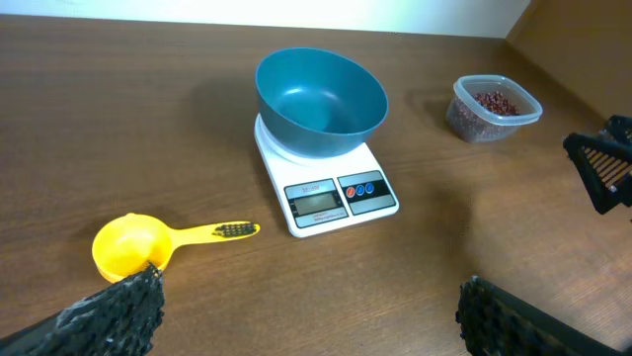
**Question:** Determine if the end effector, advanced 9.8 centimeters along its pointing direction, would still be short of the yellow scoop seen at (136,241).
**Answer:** yes

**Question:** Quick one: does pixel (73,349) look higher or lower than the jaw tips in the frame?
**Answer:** lower

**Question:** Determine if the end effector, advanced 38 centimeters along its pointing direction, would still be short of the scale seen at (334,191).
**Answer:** no

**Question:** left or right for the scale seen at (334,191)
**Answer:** right

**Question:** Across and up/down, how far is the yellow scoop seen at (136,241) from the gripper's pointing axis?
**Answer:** left by 17.6 centimeters, then down by 12.1 centimeters

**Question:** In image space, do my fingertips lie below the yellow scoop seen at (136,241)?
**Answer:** yes

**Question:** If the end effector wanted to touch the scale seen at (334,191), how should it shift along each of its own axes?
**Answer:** right by 2.2 centimeters, then down by 11.9 centimeters, then forward by 28.3 centimeters

